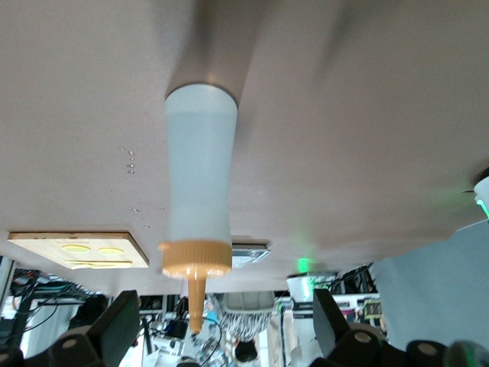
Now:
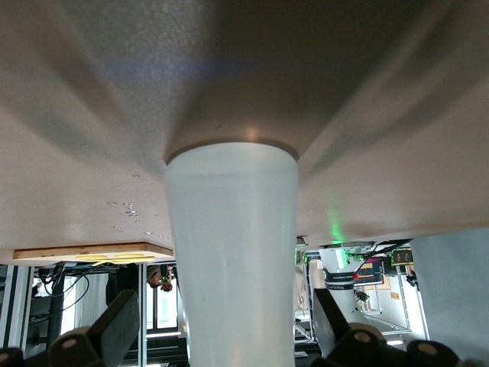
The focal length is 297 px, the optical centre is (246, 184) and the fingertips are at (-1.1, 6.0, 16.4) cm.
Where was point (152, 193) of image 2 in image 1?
[152, 139]
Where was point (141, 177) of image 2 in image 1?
[148, 115]
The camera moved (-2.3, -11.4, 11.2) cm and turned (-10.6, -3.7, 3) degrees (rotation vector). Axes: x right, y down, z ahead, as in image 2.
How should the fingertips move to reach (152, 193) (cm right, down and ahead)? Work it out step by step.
Match in image 1: (152, 139)
Lens distortion: small
Corrected for the turn = (152, 139) rotated by (10.6, 3.7, -3) degrees = (165, 87)
Disparity in y = 87 − 193 = -106 px
Pixels from centre = 87 − 184 = -97 px
Depth = (focal length × move down − pixels from centre × move ahead) / disparity = (297 × (-11.4) − (-97) × 11.2) / (-106) = (-3385.8 − (-1086.4)) / (-106) = -2299.4 / (-106) = 21.7 cm
Right of the camera = (x − centre x) × depth / focal length = (152 − 246) × 21.7 / 297 = -6.9 cm
Down from the camera = (y − centre y) × depth / focal length = (193 − 184) × 21.7 / 297 = 0.7 cm
Offset = (right, down, depth) − fingertips = (-6.9, 0.7, 21.7) − (-1.1, 6.0, 16.4) = (-5.8, -5.3, 5.3) cm
Is that point where the fingertips would close? no
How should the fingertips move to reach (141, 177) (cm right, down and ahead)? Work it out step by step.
Match in image 1: (148, 115)
Lens distortion: small
Corrected for the turn = (148, 115) rotated by (10.6, 3.7, -3) degrees = (159, 61)
Disparity in y = 61 − 177 = -116 px
Pixels from centre = 61 − 184 = -123 px
Depth = (focal length × move down − pixels from centre × move ahead) / disparity = (297 × (-11.4) − (-123) × 11.2) / (-116) = (-3385.8 − (-1377.6)) / (-116) = -2008.2 / (-116) = 17.3 cm
Right of the camera = (x − centre x) × depth / focal length = (141 − 246) × 17.3 / 297 = -6.1 cm
Down from the camera = (y − centre y) × depth / focal length = (177 − 184) × 17.3 / 297 = -0.4 cm
Offset = (right, down, depth) − fingertips = (-6.1, -0.4, 17.3) − (-1.1, 6.0, 16.4) = (-5.0, -6.4, 0.9) cm
Is that point where the fingertips would close? no
